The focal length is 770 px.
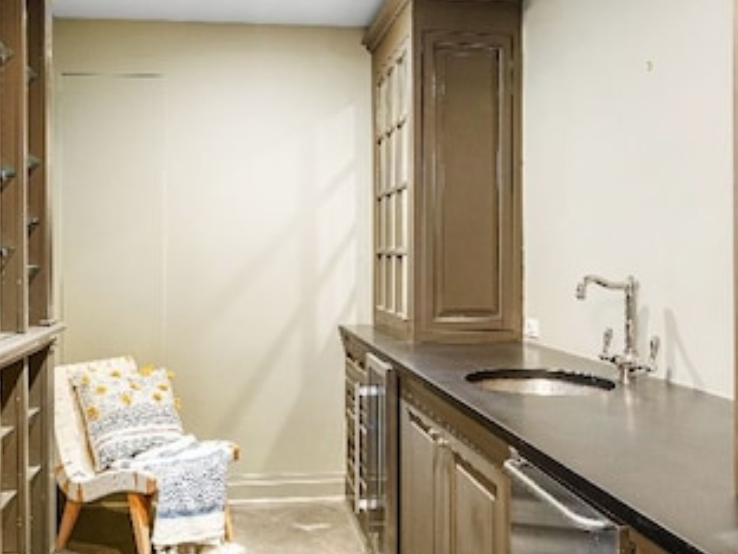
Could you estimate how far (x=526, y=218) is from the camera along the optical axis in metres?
3.56

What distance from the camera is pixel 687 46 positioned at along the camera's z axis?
2.29m

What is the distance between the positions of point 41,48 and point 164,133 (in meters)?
1.39

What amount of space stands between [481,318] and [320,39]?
1863mm

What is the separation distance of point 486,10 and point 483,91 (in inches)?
14.2

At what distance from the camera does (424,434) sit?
2579mm

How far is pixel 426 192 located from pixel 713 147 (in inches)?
58.4

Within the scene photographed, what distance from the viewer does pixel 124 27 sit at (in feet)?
13.6

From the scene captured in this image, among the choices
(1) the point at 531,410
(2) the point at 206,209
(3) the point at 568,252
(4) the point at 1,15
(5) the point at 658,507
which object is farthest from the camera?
(2) the point at 206,209

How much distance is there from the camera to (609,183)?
2.78 m

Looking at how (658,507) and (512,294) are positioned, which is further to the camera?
(512,294)

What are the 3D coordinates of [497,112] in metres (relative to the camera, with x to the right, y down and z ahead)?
(0.58, -0.76, 3.57)

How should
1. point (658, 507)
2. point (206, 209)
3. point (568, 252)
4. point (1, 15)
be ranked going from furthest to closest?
point (206, 209), point (568, 252), point (1, 15), point (658, 507)

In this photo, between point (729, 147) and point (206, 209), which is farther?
point (206, 209)

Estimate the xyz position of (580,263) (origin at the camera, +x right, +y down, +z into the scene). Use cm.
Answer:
(81, -5, 303)

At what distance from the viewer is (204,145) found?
4221mm

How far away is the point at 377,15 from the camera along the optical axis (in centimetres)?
404

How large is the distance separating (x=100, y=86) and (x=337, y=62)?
131 centimetres

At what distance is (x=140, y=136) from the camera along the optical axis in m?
4.16

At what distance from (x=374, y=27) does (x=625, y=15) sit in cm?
167

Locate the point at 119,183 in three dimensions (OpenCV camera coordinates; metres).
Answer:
(-1.37, -0.51, 4.14)

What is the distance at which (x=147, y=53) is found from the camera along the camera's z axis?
13.6 feet
